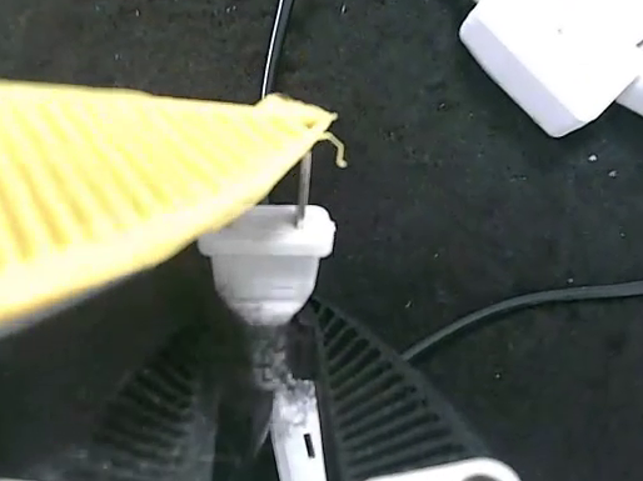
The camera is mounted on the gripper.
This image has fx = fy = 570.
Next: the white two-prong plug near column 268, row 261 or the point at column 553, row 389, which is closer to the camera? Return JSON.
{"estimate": "white two-prong plug near column 268, row 261"}
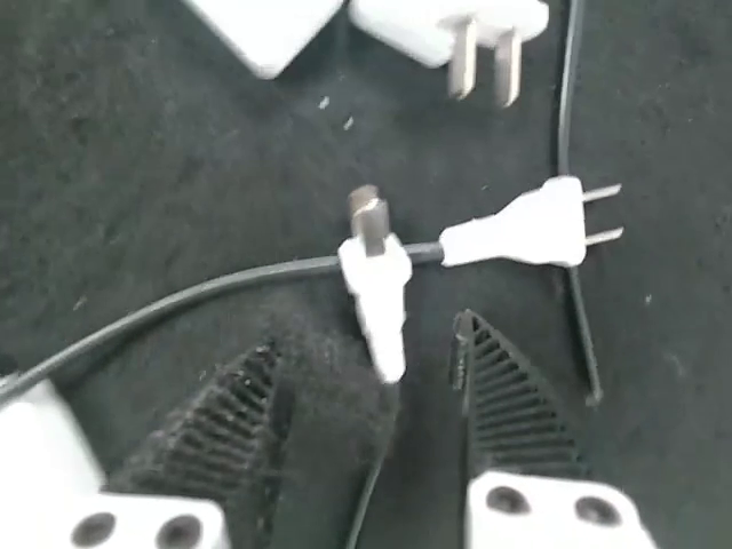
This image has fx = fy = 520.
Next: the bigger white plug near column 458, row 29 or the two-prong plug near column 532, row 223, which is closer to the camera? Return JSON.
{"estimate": "bigger white plug"}
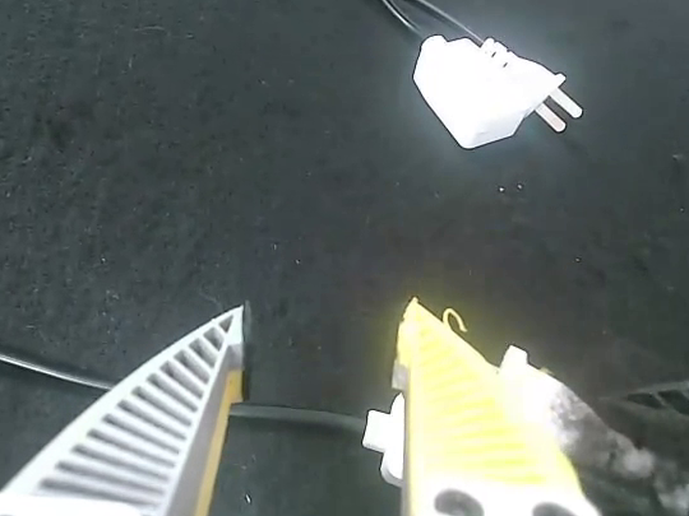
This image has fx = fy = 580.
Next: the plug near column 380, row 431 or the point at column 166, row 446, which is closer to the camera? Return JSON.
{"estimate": "point at column 166, row 446"}
